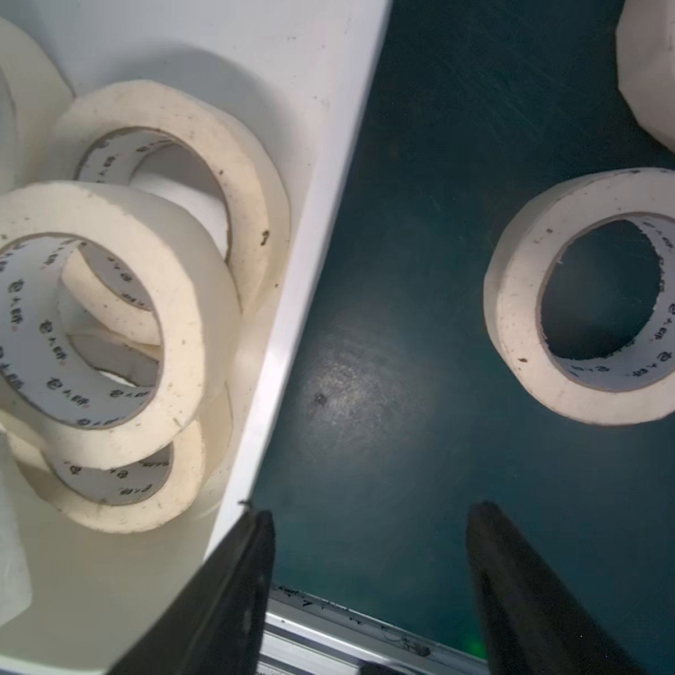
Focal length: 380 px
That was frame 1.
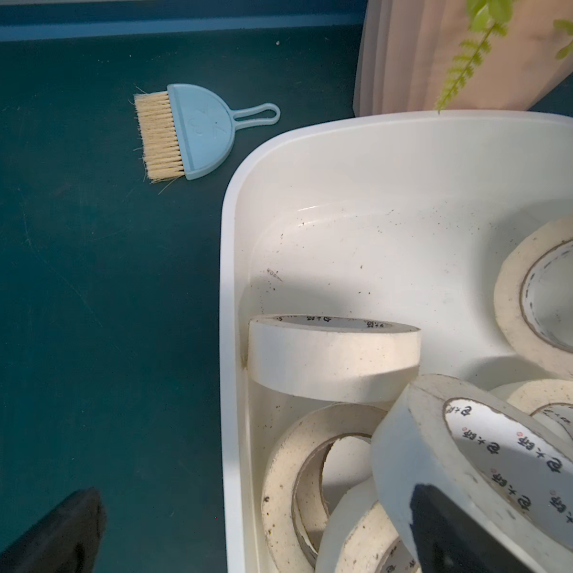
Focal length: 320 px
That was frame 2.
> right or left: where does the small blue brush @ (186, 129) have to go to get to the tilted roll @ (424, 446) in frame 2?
right
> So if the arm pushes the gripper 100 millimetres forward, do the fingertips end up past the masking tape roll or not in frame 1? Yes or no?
yes
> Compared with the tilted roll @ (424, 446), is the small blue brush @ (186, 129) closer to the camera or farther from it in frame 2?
farther
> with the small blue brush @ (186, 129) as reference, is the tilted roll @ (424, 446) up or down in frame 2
down
